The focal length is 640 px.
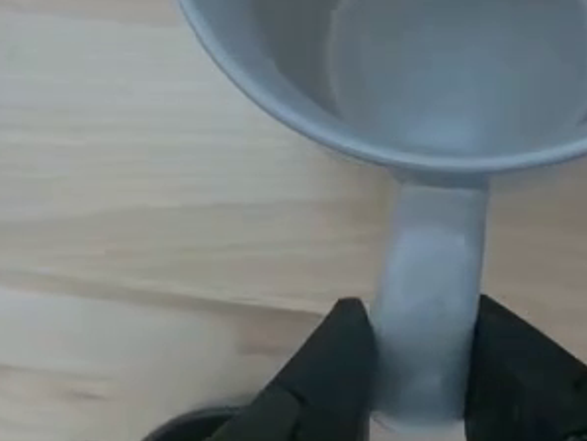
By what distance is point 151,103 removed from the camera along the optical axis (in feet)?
0.71

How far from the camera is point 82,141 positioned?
22.0cm

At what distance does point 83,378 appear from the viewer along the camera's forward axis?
1.228ft

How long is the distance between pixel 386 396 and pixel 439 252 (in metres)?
0.02

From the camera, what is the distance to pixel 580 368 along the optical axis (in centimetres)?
7.5

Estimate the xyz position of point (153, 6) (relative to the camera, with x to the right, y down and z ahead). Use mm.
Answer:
(-47, -72, 218)

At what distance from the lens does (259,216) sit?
8.35 inches

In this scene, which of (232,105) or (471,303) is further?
(232,105)

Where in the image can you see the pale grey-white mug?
(485,12)

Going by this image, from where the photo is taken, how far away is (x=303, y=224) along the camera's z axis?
0.690 ft

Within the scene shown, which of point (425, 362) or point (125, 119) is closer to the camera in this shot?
point (425, 362)

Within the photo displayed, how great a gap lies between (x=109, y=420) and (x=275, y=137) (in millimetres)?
234

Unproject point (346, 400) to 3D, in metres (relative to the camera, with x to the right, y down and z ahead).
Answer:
(0.006, 0.020, 0.071)

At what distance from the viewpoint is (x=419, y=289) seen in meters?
0.10

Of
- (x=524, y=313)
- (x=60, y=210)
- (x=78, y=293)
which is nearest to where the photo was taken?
(x=524, y=313)

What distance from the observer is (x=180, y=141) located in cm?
21.6

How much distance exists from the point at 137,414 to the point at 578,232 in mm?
268
